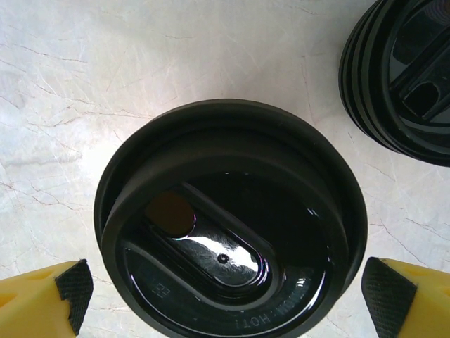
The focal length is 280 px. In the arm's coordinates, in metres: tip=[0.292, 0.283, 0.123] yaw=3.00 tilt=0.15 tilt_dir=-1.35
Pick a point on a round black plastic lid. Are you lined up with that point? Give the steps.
Round black plastic lid: at (228, 239)
Going straight down, the gripper lands at: (226, 274)
Error right in the image ~ 0.001 m
Error up in the image ~ 0.018 m
Image right, in the arm's axes = (cos(yaw), sin(yaw)) = (cos(3.00), sin(3.00)) = (-0.990, 0.141)
Image up, in the arm's axes = (-sin(yaw), cos(yaw)) = (-0.141, -0.990)
Move = error right * image right + error up * image up = 0.001 * (-0.990, 0.141) + 0.018 * (-0.141, -0.990) = (-0.004, -0.018) m
New position = tip + move = (0.292, 0.283) + (-0.004, -0.018) = (0.288, 0.265) m
Distance to move = sqrt((-0.004)**2 + (-0.018)**2) = 0.018 m
Lined up (within 0.02 m)? 0.018 < 0.02, so yes
